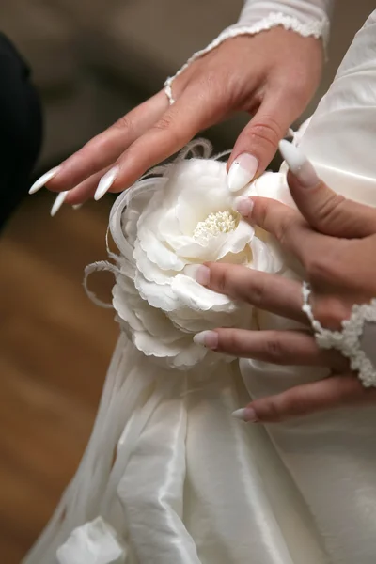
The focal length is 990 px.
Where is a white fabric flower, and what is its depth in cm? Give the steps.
Position in the image: (176, 245)
Opposite edges: (155, 358), (208, 149)
Span in the image = √((208 − 155)² + (358 − 149)²) = 216 px
Real span ≈ 11.5 cm
Depth = focal length × real span / span in the image = 990 × 11.5 / 216 = 52.7 cm
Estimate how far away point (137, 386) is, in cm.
56.5
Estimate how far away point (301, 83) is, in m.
0.604
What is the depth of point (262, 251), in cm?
51.6
